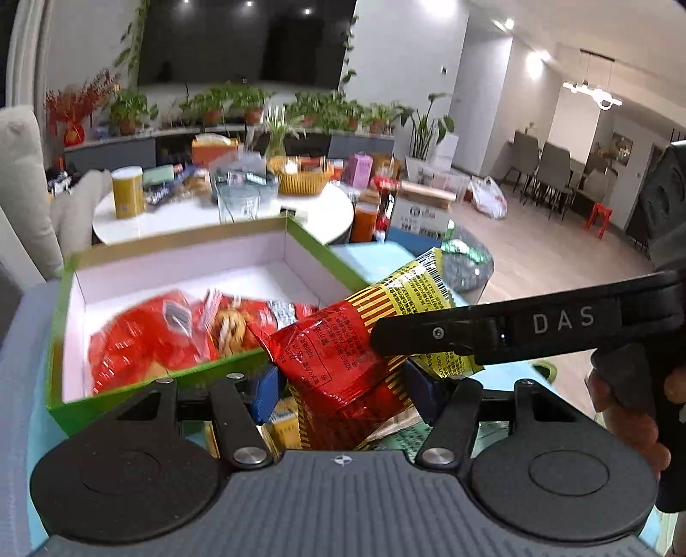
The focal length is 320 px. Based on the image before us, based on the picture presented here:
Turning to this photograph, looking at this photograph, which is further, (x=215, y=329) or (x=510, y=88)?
(x=510, y=88)

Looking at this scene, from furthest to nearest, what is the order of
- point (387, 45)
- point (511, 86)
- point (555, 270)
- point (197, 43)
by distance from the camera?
point (511, 86) → point (387, 45) → point (555, 270) → point (197, 43)

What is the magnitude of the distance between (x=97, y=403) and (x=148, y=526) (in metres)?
0.159

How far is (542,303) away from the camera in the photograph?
0.081 metres

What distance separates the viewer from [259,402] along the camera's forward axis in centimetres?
10.1

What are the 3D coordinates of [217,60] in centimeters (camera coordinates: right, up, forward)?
(-87.8, 159.3, 171.2)

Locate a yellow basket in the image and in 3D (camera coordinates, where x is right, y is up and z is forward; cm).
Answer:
[305,176], at (-10.7, 31.9, 88.3)

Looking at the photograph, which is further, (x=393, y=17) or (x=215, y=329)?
(x=393, y=17)

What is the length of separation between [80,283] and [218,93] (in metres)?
2.093

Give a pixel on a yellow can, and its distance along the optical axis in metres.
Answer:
(127, 192), 0.630 metres

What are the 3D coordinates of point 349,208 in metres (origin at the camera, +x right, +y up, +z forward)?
(0.021, 0.230, 0.916)

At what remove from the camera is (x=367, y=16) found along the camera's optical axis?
1.990 meters

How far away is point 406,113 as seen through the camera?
2.602 metres

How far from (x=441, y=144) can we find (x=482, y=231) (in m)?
1.137

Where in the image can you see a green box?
(183, 380)

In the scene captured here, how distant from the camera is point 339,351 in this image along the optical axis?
0.140 m

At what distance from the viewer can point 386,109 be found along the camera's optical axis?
2575 mm

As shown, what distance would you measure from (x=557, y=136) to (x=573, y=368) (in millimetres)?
4636

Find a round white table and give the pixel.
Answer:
(223, 214)

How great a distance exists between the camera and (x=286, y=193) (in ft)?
2.945

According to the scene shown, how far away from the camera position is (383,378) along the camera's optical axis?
138 mm
